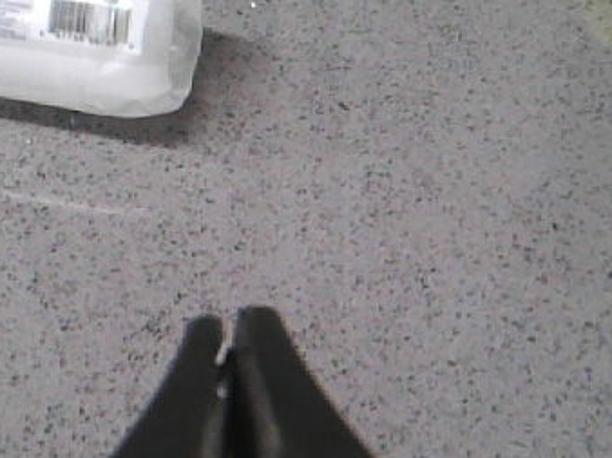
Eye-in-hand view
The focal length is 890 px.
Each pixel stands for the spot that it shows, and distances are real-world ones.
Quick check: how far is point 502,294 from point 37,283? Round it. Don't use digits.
Seventeen centimetres.
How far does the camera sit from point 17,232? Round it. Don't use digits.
Thirty-four centimetres.
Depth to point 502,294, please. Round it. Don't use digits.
Thirty-four centimetres.
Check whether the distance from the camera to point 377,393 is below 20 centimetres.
No.
